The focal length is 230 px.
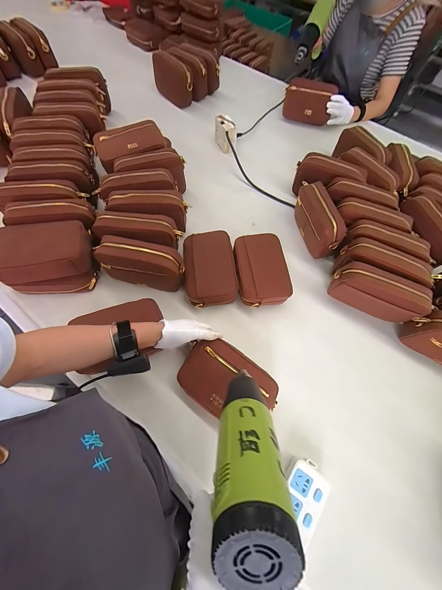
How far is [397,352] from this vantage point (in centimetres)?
54.2

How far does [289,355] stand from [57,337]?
0.480 metres

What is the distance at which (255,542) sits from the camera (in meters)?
0.163

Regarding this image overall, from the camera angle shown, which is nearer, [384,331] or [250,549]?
[250,549]

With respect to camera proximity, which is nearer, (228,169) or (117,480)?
(117,480)

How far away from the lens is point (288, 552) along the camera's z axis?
0.162m

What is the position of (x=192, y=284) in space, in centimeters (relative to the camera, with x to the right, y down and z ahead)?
(-6.7, -2.4, 53.5)

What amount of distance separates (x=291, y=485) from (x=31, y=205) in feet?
2.611

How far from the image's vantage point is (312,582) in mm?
392

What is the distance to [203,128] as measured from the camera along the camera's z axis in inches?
34.40

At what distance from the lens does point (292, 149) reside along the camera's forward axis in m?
0.878

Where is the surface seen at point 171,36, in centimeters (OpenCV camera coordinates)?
(-23.2, -120.6, 105.3)

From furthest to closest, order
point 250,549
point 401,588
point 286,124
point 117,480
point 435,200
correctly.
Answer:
point 286,124
point 435,200
point 401,588
point 117,480
point 250,549

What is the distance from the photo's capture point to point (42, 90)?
698 mm

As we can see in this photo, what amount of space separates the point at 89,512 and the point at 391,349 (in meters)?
0.635

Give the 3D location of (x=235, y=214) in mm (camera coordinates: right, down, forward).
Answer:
(46, -250, 702)

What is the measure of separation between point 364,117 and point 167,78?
2.678ft

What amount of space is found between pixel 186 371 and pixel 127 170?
20.73 inches

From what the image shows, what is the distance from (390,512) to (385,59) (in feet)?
4.934

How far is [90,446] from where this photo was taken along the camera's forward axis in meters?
0.204

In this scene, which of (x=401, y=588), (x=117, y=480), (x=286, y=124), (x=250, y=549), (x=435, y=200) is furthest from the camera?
(x=286, y=124)

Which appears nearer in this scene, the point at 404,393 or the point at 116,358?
the point at 116,358

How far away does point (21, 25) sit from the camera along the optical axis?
0.830 metres
